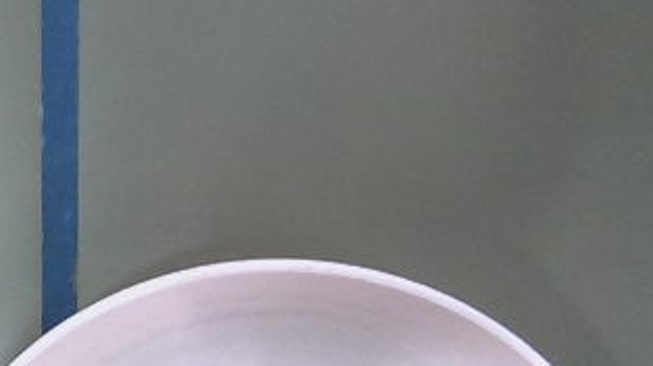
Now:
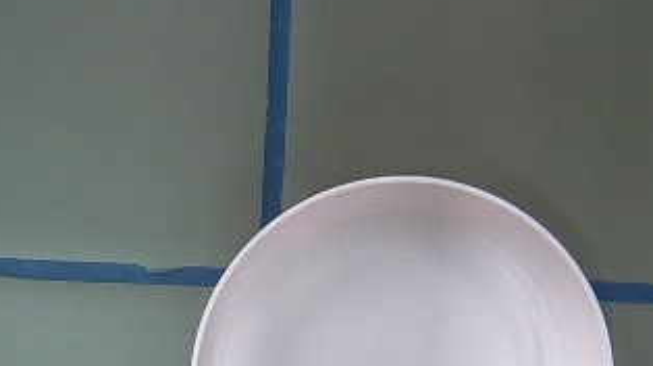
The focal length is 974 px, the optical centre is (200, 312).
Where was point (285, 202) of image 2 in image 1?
[82, 284]
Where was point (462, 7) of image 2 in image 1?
out of view
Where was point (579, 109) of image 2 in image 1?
[606, 115]
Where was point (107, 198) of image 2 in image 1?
out of view
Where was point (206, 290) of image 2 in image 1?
out of view
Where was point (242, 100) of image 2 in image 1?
out of view
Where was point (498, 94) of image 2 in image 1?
[459, 89]
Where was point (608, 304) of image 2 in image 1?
out of view
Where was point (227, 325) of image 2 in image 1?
out of view
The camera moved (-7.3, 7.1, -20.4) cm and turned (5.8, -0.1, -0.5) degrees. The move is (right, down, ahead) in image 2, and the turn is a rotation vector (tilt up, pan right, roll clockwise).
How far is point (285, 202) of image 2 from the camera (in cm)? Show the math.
Match in image 1: (82, 284)
Lens distortion: small
With the camera's turn undone = (82, 284) rotated by (-5.8, 0.1, 0.5) degrees = (83, 382)
Disparity in x = 83 − 285 = -202 px
Pixels from centre = 83 − 200 = -117 px
Depth = (focal length × move right − pixels from centre × move ahead) / disparity = (974 × (-7.3) − (-117) × (-20.4)) / (-202) = (-7110.2 − 2386.8) / (-202) = -9497 / (-202) = 47.0 cm
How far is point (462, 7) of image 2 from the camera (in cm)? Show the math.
Match in image 1: out of view, so can't triangulate
Depth ≈ 45.6 cm
